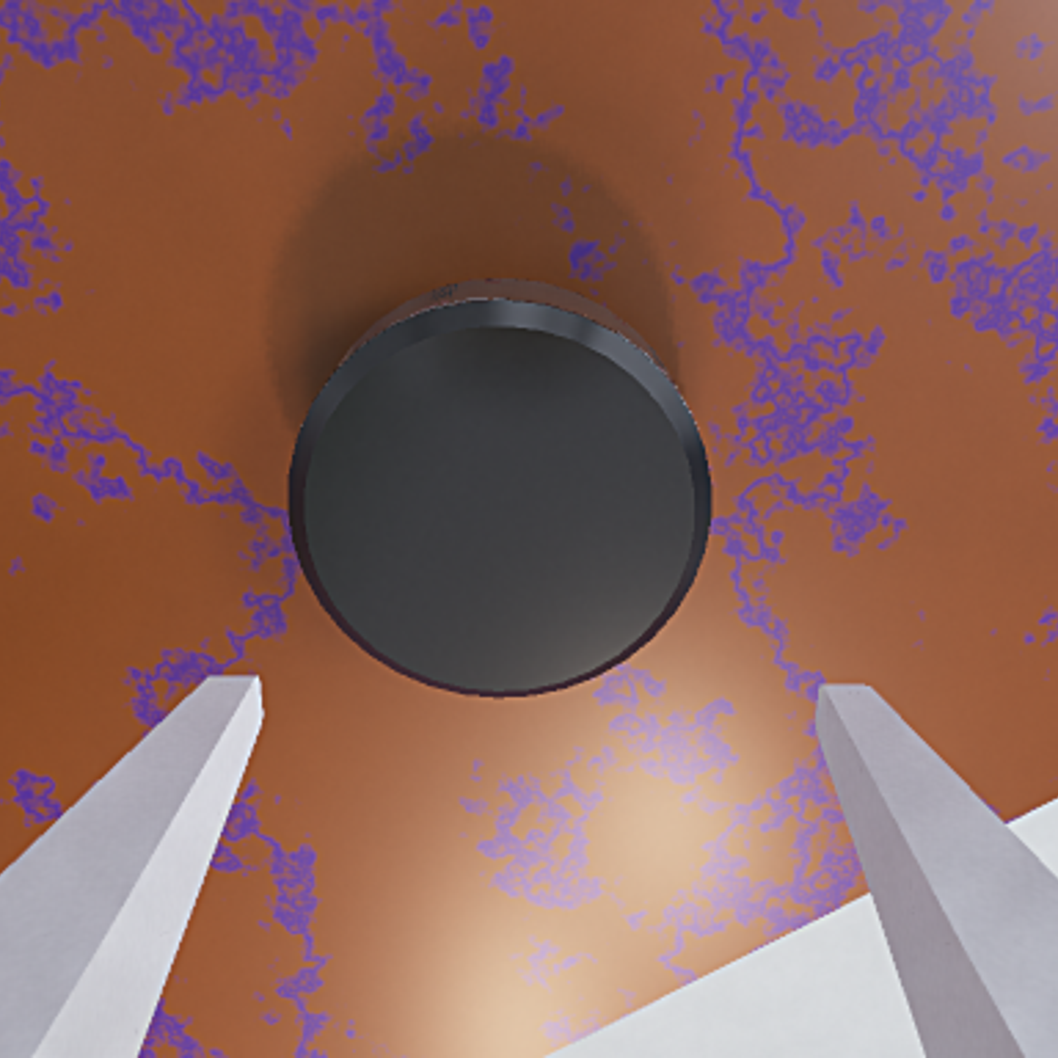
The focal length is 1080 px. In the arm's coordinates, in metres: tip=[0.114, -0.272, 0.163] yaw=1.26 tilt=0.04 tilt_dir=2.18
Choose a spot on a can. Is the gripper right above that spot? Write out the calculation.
Can: at (500, 491)
Spot straight below the gripper: (534, 474)
Error right in the image ≈ -0.007 m
Error up in the image ≈ -0.003 m
Image right, in the arm's axes = (cos(yaw), sin(yaw)) = (cos(1.26), sin(1.26)) = (0.306, 0.952)
Image up, in the arm's axes = (-sin(yaw), cos(yaw)) = (-0.952, 0.306)
Move = error right × image right + error up × image up = -0.007 × (0.306, 0.952) + (-0.003) × (-0.952, 0.306) = (0.001, -0.008) m
New position = tip + move = (0.114, -0.272) + (0.001, -0.008) = (0.115, -0.280) m
Length of the move = √(0.001² + (-0.008)²) = 0.008 m
Lined up (within 0.02 m)? 0.008 < 0.02, so yes
